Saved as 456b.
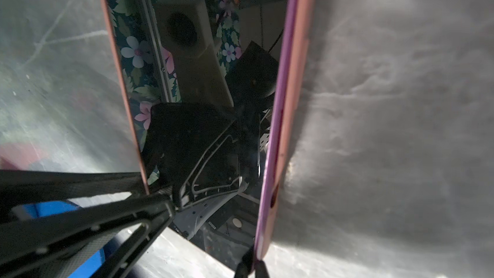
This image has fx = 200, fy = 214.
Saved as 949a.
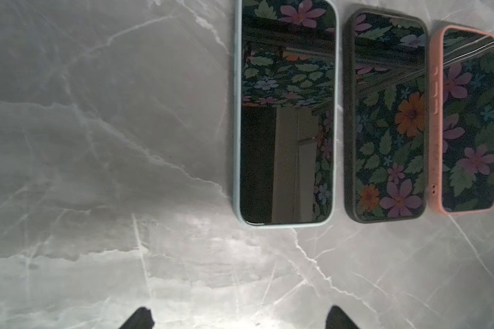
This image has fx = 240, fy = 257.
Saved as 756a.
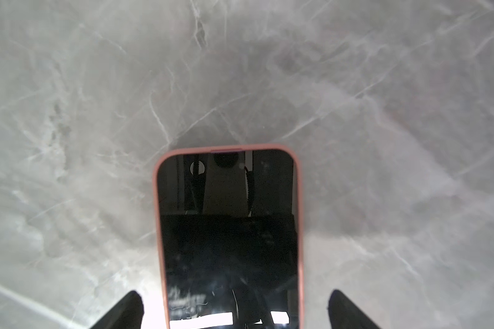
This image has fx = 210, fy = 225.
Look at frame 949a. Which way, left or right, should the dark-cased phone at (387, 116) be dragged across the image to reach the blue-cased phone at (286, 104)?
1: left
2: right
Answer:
1: left
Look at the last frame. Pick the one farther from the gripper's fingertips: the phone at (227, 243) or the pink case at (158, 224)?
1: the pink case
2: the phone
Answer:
1: the pink case
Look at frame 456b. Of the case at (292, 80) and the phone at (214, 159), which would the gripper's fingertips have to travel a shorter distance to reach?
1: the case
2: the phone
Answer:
2: the phone
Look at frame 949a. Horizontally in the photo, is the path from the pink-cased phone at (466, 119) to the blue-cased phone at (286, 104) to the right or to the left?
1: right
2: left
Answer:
2: left
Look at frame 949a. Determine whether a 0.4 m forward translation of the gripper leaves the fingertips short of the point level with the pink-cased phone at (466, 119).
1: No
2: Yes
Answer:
1: No
